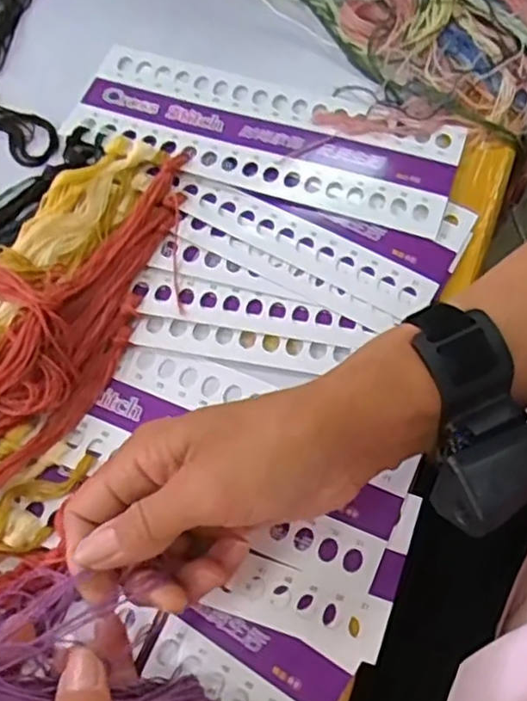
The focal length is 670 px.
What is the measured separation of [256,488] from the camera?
0.842ft

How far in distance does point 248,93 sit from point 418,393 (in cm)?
26.9

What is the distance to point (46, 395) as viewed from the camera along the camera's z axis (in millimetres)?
364

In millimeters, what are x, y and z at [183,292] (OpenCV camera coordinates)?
(-45, -33, 397)

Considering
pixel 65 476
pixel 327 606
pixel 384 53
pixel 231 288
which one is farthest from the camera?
pixel 384 53

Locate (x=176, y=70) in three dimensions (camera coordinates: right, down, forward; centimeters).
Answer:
(-5.6, -18.5, 46.8)

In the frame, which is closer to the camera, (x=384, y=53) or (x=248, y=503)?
(x=248, y=503)

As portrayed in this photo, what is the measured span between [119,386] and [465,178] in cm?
24.3

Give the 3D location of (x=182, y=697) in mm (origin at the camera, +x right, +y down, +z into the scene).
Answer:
(-34, 145, 272)

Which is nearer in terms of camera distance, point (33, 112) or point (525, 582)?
point (525, 582)

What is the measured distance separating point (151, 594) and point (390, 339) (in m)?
0.147

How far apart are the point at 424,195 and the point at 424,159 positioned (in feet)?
0.097

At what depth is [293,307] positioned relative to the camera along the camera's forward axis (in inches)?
15.25

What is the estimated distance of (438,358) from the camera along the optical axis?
277 millimetres

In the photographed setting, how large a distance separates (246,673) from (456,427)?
0.155 m

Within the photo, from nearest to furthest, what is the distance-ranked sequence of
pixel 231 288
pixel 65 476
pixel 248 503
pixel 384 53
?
pixel 248 503, pixel 65 476, pixel 231 288, pixel 384 53

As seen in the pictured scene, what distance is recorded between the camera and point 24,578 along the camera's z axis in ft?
1.072

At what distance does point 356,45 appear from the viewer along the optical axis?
0.456 m

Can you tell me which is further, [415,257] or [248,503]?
[415,257]

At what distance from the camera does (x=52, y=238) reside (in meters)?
0.404

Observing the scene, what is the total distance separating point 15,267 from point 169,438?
0.575ft

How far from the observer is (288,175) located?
422 mm

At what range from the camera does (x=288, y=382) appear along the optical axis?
1.223 feet
